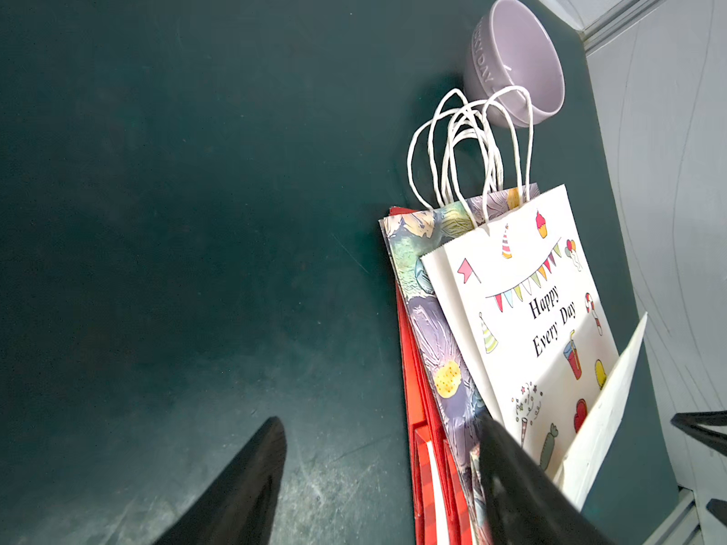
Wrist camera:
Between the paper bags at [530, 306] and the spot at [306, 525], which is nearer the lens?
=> spot at [306, 525]
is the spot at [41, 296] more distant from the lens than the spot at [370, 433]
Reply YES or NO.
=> NO
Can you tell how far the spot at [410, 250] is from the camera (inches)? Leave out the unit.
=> 8.8
